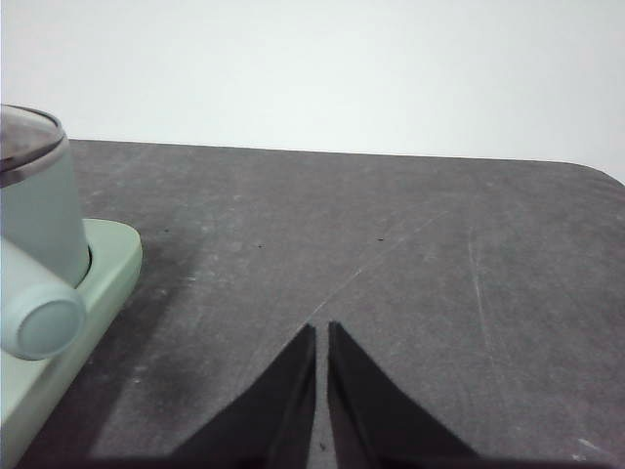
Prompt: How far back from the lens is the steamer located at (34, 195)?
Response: 23.2 cm

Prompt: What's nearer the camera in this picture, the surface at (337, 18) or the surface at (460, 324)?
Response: The surface at (460, 324)

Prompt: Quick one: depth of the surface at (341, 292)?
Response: 37.9 cm

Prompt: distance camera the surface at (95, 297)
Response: 27.1 cm

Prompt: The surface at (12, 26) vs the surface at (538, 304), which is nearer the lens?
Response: The surface at (538, 304)

